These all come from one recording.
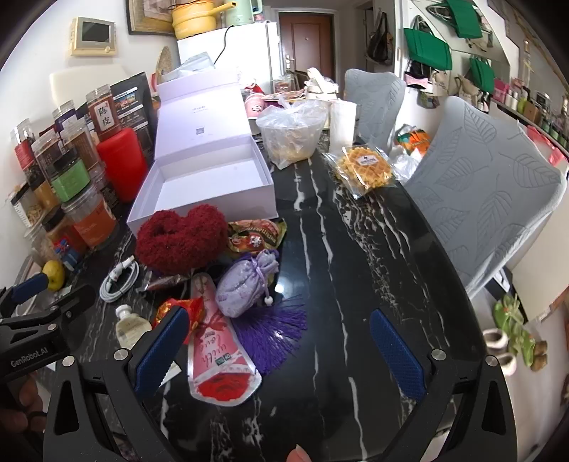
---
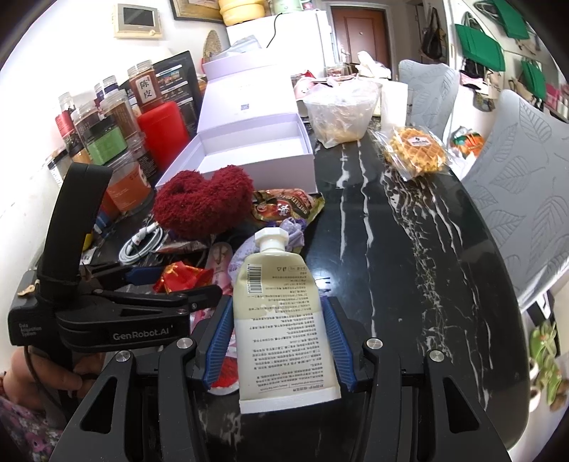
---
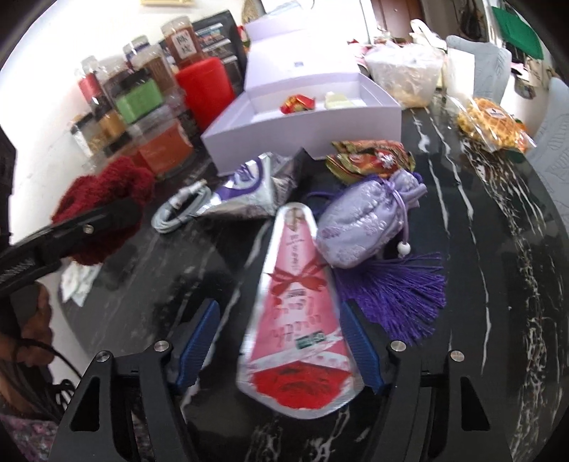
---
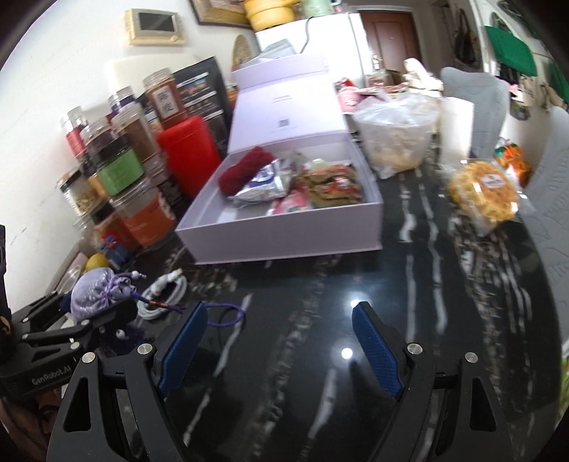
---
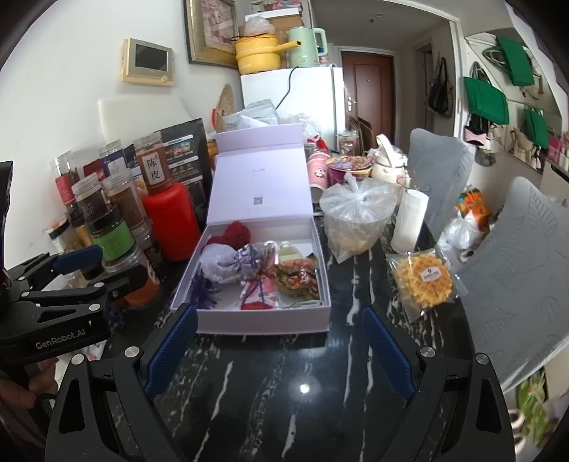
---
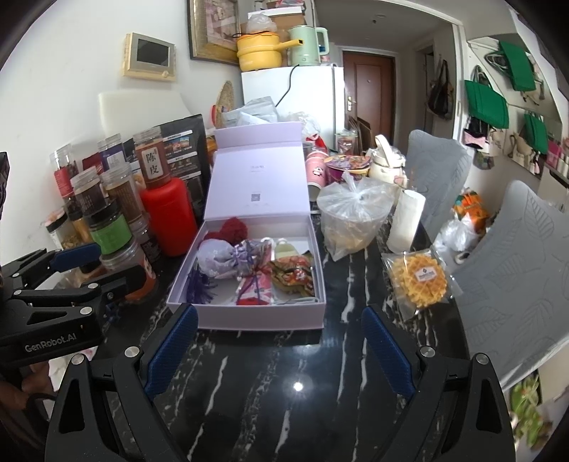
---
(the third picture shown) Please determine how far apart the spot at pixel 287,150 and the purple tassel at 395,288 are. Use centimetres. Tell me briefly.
About 17.8 cm apart.

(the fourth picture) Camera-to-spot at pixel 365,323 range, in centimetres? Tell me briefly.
Around 9.7 cm.

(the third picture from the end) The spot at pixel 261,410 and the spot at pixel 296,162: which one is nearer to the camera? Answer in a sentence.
The spot at pixel 261,410 is closer to the camera.

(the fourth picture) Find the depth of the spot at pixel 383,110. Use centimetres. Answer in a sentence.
The camera is 27.0 cm from the spot at pixel 383,110.

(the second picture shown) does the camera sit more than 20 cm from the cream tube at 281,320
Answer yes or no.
No

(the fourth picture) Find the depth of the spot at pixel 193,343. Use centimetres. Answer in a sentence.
It's about 9.3 cm away.

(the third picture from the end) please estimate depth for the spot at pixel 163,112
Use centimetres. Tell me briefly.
30.5 cm.

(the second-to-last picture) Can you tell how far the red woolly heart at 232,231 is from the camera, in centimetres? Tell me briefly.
Roughly 39.8 cm.

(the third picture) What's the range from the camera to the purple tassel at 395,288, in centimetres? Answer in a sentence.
That's 12.2 cm.

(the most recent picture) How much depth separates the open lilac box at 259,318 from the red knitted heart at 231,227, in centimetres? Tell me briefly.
Just about 11.6 cm.

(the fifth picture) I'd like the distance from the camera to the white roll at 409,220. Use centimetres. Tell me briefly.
Depth: 35.5 cm.

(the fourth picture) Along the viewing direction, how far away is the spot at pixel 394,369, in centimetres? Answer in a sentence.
The depth is 6.3 cm.

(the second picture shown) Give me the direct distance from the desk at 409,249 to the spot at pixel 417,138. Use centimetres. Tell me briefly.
Just about 18.8 cm.

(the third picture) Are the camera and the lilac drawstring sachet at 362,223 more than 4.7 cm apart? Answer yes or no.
Yes

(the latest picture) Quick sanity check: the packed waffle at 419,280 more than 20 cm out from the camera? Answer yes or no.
Yes

